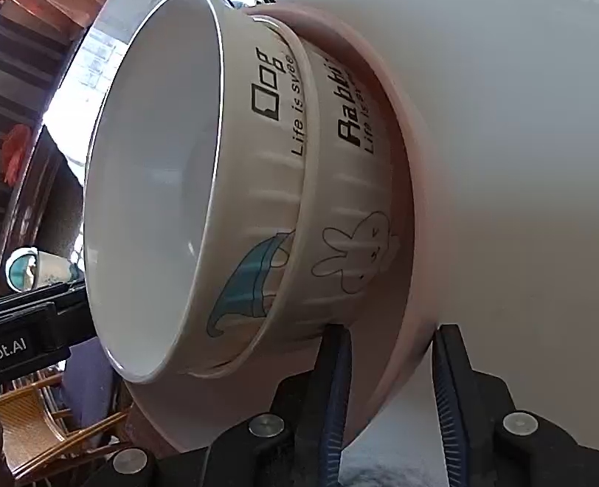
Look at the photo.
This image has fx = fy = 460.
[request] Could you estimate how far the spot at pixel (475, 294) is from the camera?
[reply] The depth is 159 millimetres.
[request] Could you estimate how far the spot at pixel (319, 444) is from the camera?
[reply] The depth is 76 millimetres.
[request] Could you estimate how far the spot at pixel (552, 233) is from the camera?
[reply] The depth is 144 millimetres.
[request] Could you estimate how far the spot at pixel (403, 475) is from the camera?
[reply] The depth is 163 millimetres.
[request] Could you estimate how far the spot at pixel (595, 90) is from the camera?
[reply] The depth is 139 millimetres.
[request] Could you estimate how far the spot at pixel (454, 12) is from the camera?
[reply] The depth is 186 millimetres.
